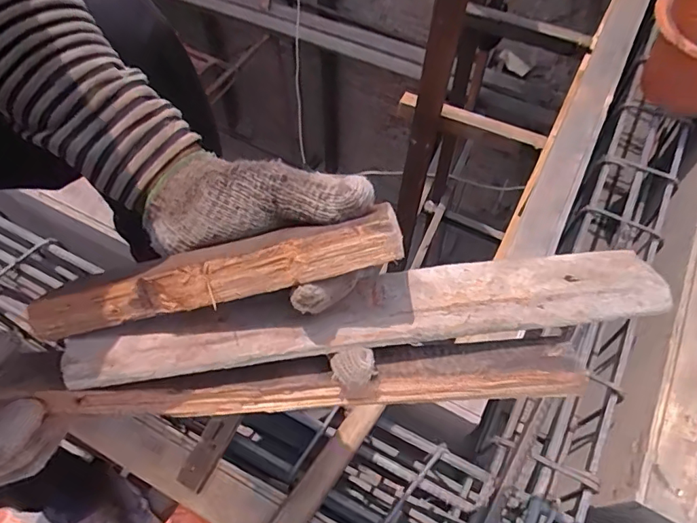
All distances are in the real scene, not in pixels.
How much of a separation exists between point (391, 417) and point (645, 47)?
0.987m

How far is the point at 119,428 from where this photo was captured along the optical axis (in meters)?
0.665

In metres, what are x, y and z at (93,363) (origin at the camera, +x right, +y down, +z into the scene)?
(-0.133, 0.053, 0.263)

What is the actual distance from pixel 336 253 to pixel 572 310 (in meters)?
0.150

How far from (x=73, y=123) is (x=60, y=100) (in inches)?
0.58

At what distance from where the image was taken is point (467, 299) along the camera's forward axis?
0.292 metres

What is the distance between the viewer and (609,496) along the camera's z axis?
0.692 m

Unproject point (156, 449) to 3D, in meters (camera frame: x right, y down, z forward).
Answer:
(-0.255, 0.250, 0.669)

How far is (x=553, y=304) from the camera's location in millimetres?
294

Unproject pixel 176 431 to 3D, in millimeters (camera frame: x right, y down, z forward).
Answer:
(-236, 233, 689)

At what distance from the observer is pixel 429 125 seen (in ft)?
5.432

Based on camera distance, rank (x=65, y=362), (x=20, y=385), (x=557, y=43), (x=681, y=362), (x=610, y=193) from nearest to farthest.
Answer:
1. (x=65, y=362)
2. (x=20, y=385)
3. (x=681, y=362)
4. (x=610, y=193)
5. (x=557, y=43)

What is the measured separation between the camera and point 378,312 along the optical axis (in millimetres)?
287

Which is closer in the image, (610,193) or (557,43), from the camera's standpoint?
(610,193)

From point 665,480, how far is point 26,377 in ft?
2.376

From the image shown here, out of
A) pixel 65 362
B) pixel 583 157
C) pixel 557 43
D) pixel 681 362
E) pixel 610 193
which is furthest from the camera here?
pixel 557 43

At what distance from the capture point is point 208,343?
0.885 ft

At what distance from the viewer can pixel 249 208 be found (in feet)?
0.907

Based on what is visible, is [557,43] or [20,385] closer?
[20,385]

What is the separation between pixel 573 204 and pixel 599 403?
38.7cm

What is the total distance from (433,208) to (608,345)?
6.753 feet

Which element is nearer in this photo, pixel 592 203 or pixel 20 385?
pixel 20 385

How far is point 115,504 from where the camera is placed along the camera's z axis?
3.114ft
